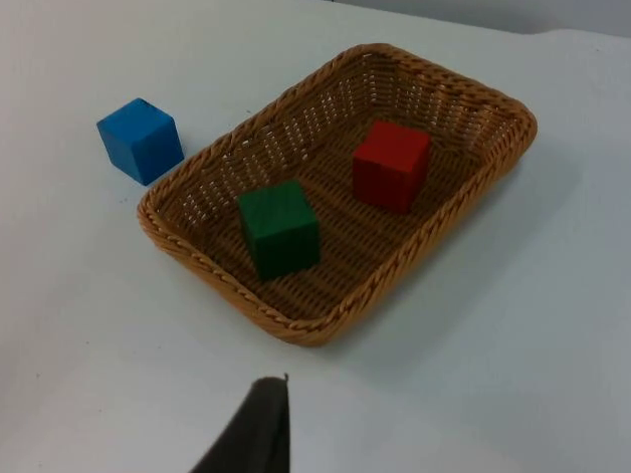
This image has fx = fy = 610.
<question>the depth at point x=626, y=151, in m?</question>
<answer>0.568</answer>
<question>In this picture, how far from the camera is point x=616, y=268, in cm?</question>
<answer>48.1</answer>
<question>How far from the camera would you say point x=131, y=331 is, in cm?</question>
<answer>46.3</answer>
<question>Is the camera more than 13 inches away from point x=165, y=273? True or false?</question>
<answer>true</answer>
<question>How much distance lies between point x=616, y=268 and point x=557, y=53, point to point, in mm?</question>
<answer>296</answer>
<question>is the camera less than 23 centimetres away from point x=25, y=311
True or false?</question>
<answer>false</answer>
